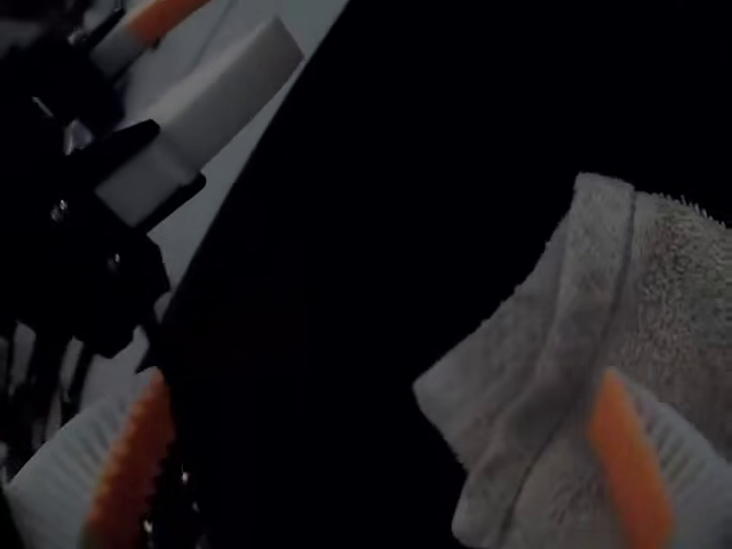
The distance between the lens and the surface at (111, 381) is 20 inches.
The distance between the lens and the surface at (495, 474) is 5 inches.
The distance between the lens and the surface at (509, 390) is 6 inches.
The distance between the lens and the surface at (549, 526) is 5 inches.
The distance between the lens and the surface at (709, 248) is 5 inches.
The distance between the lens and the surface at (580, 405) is 5 inches.
